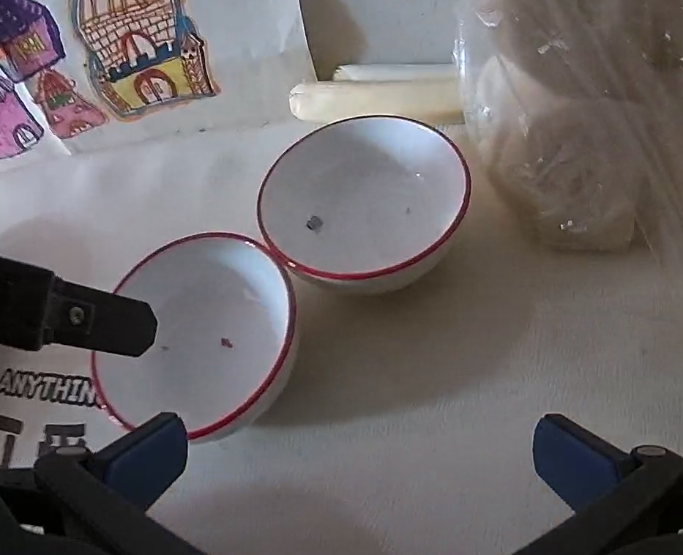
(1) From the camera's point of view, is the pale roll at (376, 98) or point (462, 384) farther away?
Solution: the pale roll at (376, 98)
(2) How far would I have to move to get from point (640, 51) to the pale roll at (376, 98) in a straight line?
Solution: 15.4 centimeters
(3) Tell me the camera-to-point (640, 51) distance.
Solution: 13.3 centimeters
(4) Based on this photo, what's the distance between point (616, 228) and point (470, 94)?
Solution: 8.1 centimeters
